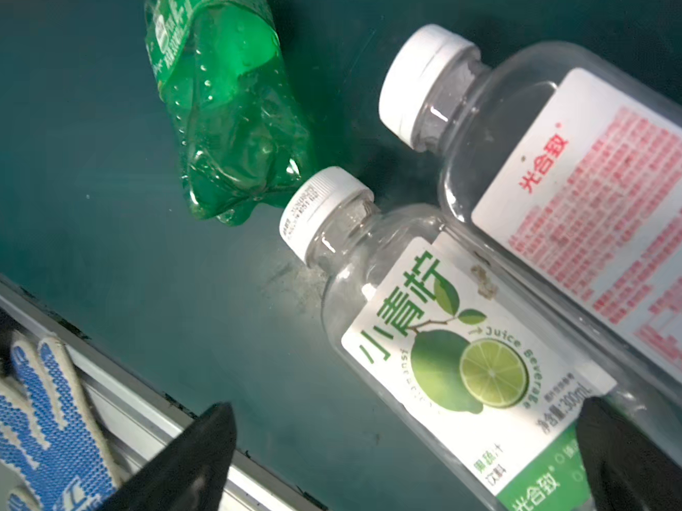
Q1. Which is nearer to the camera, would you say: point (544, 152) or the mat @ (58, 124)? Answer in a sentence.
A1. I'd say point (544, 152).

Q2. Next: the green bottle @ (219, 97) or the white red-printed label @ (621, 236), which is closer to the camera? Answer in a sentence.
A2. The white red-printed label is closer.

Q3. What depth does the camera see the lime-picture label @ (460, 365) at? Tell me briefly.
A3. Depth: 4.7 inches.

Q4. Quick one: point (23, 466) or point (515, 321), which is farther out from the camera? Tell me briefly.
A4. Point (23, 466), I'd say.

